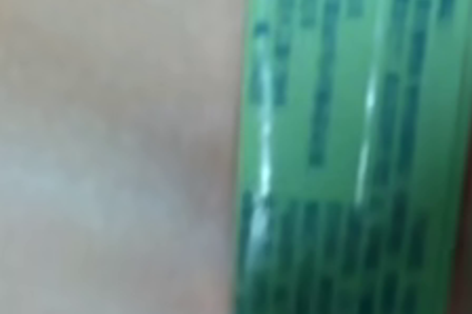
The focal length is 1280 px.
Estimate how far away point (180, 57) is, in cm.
16.6
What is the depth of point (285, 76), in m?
0.149
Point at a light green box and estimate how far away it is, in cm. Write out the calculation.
Location: (365, 138)
Opposite edges: (236, 223), (456, 243)
Apparent span = √((456 - 236)² + (243 - 223)²) = 221 px
Physical span ≈ 2.7 cm
Distance = focal length · physical span / apparent span = 1280 · 2.7 / 221 = 15.6 cm
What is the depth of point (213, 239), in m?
0.172
